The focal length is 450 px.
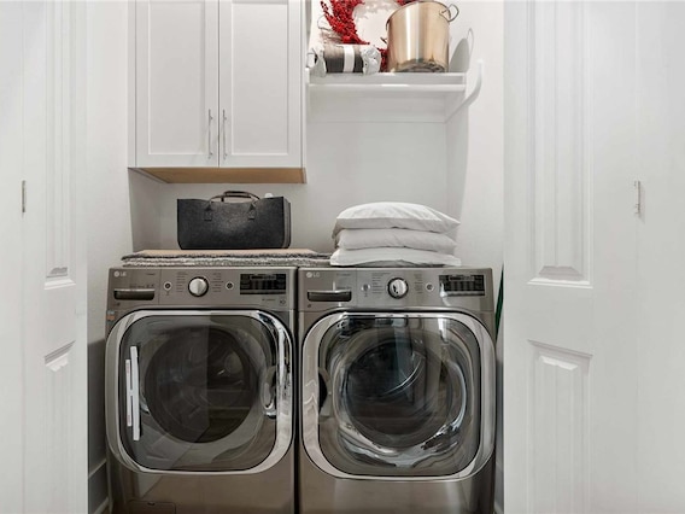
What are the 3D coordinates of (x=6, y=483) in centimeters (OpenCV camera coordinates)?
(-59, 40, 77)

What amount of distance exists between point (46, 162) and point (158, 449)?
0.98 metres

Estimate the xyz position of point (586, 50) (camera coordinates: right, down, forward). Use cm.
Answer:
(48, -41, 90)

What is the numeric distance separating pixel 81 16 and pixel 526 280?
120 centimetres

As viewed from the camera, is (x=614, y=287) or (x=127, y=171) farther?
(x=127, y=171)

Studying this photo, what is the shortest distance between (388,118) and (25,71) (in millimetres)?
1658

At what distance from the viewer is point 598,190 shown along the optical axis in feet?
2.90

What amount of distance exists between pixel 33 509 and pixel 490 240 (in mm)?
1579

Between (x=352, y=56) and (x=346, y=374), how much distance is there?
1.29 meters

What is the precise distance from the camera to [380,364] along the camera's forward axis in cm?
147

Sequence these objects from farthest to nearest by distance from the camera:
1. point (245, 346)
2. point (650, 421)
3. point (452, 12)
point (452, 12)
point (245, 346)
point (650, 421)

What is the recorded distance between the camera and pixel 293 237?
7.22 feet

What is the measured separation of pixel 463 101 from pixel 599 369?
1.37 m

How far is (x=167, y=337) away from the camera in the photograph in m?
1.43

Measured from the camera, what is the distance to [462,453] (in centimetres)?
147

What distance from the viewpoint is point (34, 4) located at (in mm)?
830

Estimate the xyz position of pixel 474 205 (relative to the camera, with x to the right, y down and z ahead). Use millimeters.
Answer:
(545, -212, 1877)

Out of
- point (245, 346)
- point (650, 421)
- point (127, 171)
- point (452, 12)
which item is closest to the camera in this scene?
point (650, 421)

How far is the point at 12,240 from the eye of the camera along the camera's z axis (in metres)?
0.77

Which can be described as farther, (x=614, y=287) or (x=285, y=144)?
(x=285, y=144)

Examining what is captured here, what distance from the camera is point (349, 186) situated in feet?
7.26

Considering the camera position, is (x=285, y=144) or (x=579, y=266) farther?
(x=285, y=144)

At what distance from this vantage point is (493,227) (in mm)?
1715
